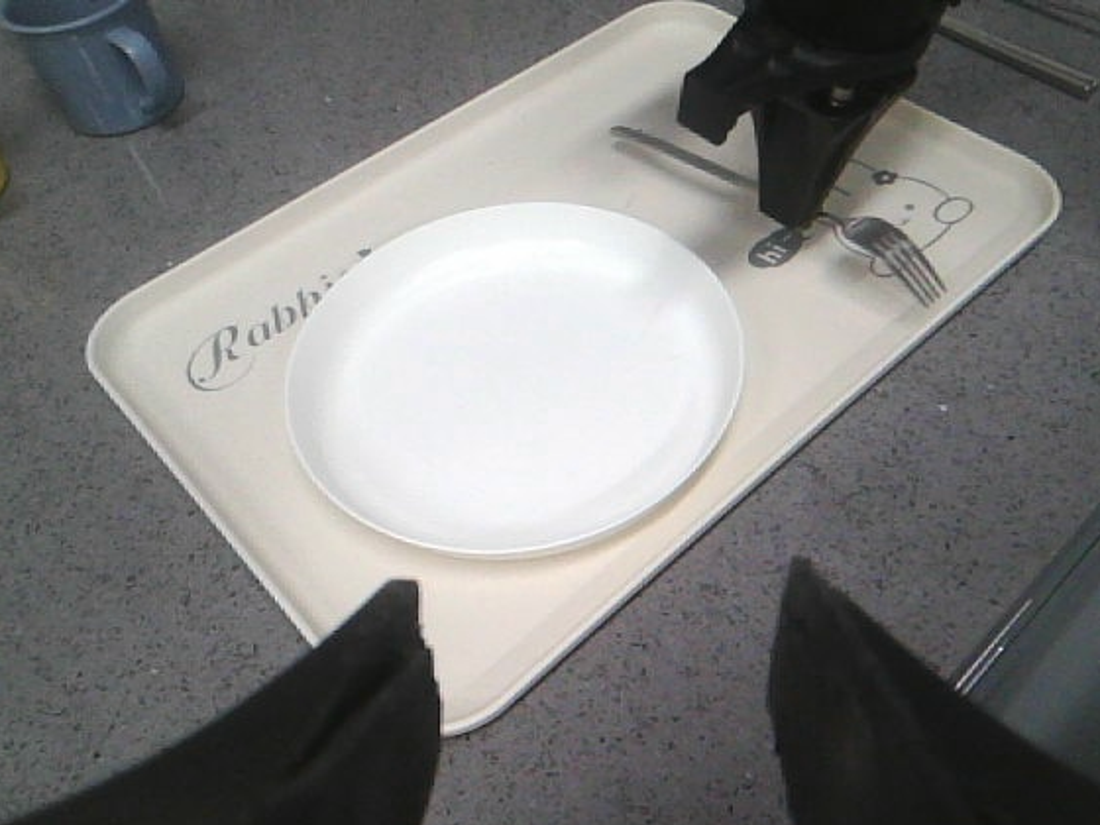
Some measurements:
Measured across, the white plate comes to 18.2 centimeters.
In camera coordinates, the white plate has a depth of 40.1 centimeters.
